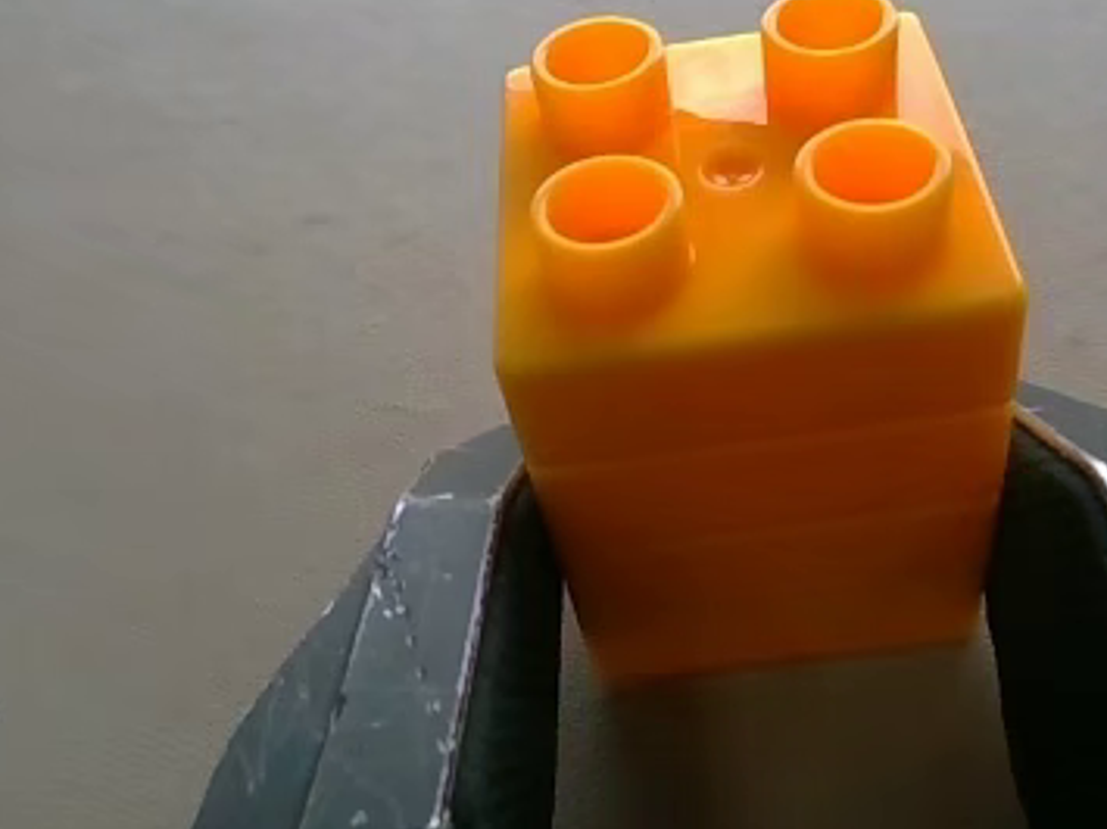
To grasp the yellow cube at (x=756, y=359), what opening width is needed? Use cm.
about 3.3 centimetres
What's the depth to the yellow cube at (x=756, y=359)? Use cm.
about 7.6 centimetres
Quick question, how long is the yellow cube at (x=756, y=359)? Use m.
about 0.050 metres
